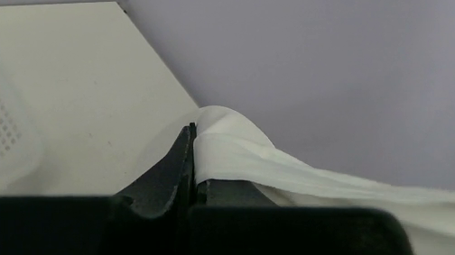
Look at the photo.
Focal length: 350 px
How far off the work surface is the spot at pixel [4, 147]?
It's 5.9 cm up.

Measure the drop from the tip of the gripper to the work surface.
The tips are 40.4 cm up.

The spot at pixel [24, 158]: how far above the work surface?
It's 9.2 cm up.

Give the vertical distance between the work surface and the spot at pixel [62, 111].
Its height is 0.0 cm.

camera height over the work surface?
The camera is at 49.8 cm.

